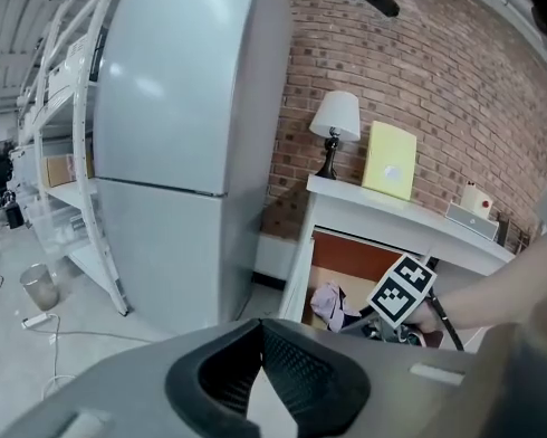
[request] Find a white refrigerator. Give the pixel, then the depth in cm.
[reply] (183, 145), 31.5cm
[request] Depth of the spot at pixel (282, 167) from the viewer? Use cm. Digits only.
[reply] 88.8
